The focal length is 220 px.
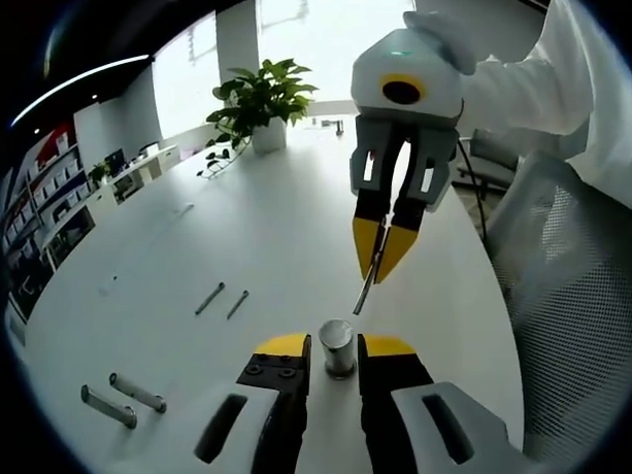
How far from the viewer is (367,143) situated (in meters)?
0.154

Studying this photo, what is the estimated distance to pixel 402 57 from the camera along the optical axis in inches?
3.21

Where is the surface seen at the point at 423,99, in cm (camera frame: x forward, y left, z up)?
(10.0, -6.3, 8.3)

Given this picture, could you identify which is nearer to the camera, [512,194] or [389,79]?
[389,79]

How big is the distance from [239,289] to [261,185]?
304mm

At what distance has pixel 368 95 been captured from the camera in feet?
0.377

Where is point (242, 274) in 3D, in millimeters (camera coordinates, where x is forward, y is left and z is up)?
(256, 90, -46)

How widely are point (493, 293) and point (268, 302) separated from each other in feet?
0.822

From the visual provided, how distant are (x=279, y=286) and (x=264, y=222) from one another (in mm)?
146

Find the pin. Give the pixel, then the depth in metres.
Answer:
(338, 348), 0.109 metres

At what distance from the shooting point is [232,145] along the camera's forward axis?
2.045 ft

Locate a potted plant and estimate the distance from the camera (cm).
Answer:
[257, 99], 61.9 cm

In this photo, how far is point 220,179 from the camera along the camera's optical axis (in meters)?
0.577

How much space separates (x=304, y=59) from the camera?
1797 millimetres

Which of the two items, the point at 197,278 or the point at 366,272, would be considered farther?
the point at 197,278

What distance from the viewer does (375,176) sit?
0.504 ft

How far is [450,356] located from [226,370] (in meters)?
0.197

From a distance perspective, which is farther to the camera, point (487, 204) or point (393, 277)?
point (487, 204)

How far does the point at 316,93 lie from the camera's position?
6.636ft
